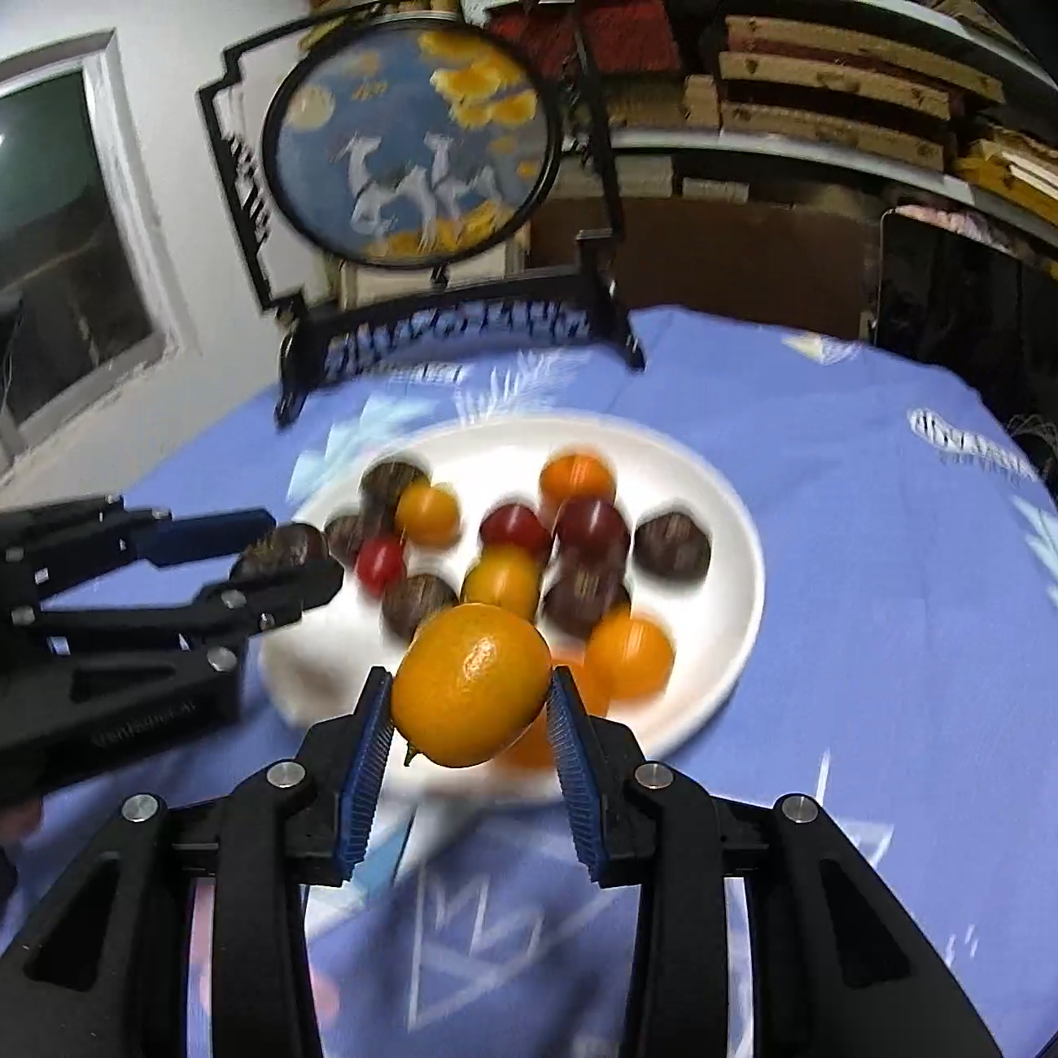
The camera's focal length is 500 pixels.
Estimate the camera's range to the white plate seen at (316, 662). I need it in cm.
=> 23.2 cm
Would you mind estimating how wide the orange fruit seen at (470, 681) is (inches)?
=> 1.3 in
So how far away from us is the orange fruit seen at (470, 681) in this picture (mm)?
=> 104 mm
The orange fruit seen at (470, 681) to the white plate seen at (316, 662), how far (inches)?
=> 5.9 in
